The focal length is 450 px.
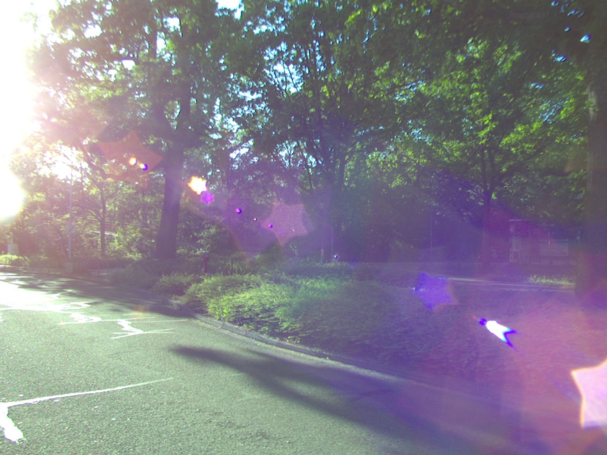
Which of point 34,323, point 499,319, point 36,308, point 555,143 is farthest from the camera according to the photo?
point 555,143

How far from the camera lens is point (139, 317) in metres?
11.6

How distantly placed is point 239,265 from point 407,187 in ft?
41.6

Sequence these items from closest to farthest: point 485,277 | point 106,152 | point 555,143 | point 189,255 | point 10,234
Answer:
point 555,143 < point 485,277 < point 106,152 < point 189,255 < point 10,234

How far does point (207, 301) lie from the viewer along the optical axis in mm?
10770

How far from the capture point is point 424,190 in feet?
96.6

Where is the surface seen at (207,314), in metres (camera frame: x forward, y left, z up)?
(10.75, 2.32, -2.06)

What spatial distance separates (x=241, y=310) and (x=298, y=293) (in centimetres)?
124

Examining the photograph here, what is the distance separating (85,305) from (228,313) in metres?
7.69

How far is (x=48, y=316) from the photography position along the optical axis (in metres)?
11.6

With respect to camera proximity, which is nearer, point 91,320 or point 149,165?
point 91,320

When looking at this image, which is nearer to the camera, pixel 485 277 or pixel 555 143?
pixel 555 143

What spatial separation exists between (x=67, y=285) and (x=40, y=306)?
11669mm

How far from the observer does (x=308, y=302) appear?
323 inches

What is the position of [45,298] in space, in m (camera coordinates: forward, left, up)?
(16.92, 9.84, -2.62)

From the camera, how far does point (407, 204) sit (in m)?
34.0

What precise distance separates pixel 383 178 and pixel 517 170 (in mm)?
14866

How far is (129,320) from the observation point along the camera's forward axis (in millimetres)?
11111

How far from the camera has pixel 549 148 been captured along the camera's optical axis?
15.8 meters

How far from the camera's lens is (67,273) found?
35.6m

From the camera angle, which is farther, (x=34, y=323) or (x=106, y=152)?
(x=106, y=152)

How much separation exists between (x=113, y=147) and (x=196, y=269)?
23.6ft

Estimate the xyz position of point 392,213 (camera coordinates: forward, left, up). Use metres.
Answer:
(33.14, -6.62, 1.03)
